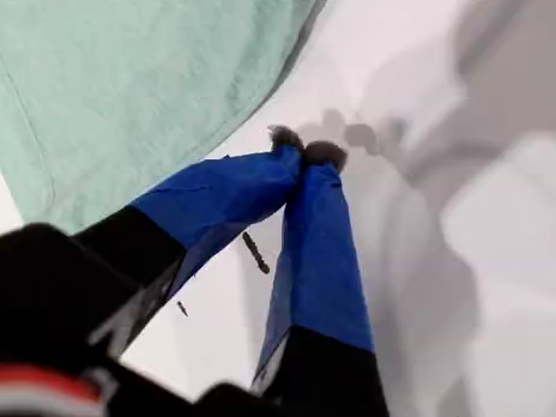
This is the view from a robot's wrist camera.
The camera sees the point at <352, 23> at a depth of 18cm.
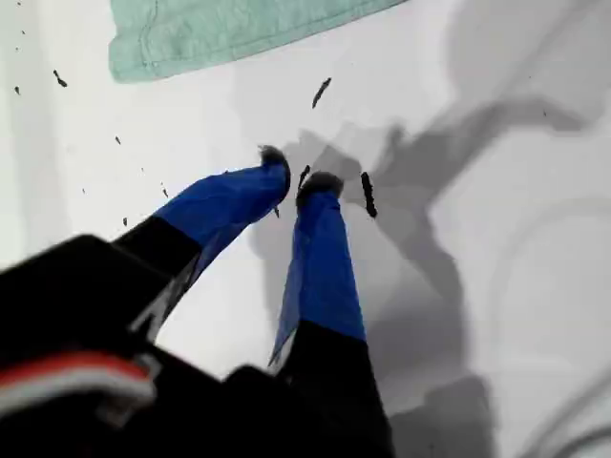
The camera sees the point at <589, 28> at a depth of 12cm.
